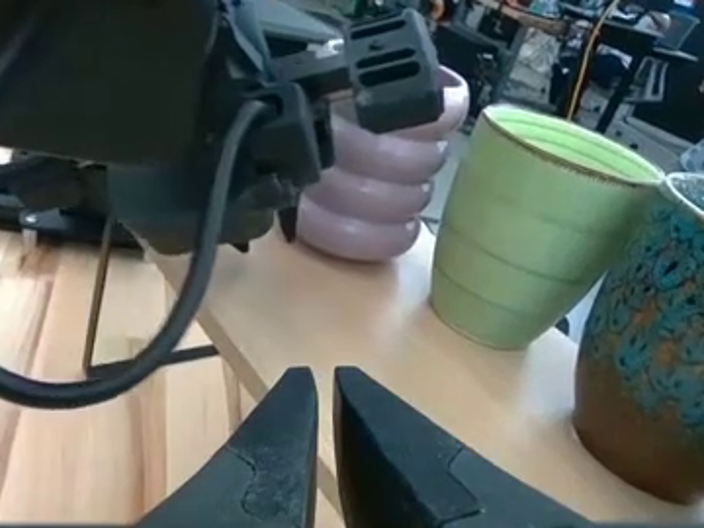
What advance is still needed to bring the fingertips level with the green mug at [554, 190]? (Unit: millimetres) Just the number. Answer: 166
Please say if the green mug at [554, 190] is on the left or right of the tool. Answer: right
